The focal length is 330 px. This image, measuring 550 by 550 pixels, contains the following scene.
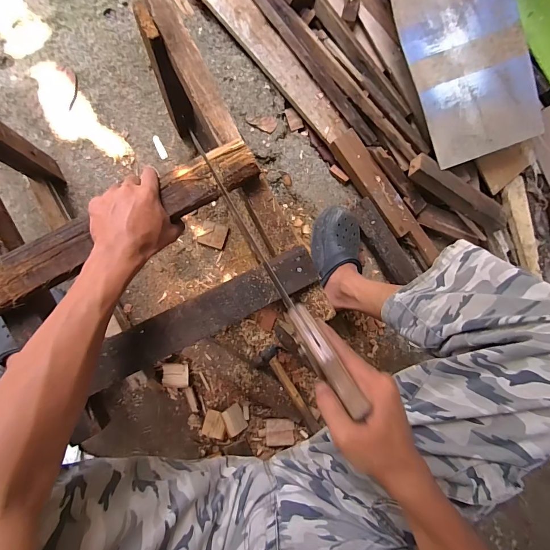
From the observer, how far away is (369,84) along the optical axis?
0.800 metres

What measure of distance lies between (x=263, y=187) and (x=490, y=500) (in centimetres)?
46.4

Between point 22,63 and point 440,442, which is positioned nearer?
point 440,442

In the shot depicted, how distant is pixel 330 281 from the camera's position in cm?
72.2

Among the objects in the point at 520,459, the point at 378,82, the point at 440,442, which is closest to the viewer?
the point at 520,459

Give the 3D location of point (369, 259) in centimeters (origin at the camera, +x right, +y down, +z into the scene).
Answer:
(24.2, -4.1, 85.1)

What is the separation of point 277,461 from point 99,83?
902 millimetres

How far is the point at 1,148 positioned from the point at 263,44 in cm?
61.5

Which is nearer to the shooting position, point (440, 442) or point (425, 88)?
point (440, 442)

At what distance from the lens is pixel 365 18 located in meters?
0.832

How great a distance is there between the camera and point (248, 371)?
77.0cm

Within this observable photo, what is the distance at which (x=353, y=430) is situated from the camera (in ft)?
0.925

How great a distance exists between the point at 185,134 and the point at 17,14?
47.6 cm

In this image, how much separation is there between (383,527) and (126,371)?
38.7cm

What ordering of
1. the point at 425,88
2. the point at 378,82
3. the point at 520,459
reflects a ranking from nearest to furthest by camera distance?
1. the point at 520,459
2. the point at 425,88
3. the point at 378,82

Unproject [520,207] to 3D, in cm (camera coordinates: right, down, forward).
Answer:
(65.5, -18.0, 88.8)

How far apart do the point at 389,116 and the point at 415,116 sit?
9.2cm

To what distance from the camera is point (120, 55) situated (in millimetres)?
787

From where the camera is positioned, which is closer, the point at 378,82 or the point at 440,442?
the point at 440,442

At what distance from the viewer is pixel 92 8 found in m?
0.780

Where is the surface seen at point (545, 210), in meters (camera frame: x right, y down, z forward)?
(0.740, -0.177, 0.913)

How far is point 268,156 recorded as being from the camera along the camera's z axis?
835 mm

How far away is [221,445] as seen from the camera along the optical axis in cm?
80.5
